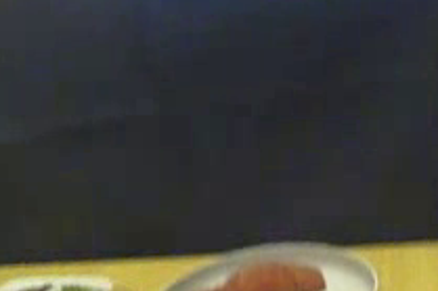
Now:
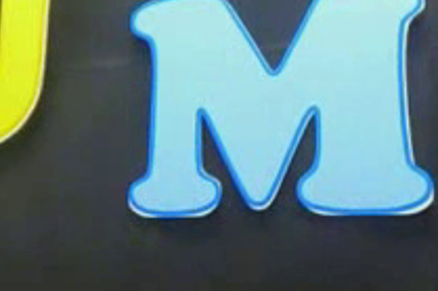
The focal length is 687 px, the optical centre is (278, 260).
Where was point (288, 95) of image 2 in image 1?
out of view
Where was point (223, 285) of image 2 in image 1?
[229, 36]
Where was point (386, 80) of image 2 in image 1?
out of view
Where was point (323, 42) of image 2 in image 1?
out of view
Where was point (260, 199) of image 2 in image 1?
out of view
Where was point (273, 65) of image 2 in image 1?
out of view
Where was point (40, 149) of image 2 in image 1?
out of view
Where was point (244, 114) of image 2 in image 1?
out of view
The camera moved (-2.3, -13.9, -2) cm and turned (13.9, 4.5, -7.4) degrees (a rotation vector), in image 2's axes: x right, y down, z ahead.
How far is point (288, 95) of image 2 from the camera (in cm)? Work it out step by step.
In image 1: out of view, so can't triangulate
Depth ≈ 73.7 cm
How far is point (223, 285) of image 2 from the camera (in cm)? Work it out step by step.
In image 1: (229, 36)
Lens distortion: too large to triangulate
Depth ≈ 77.0 cm
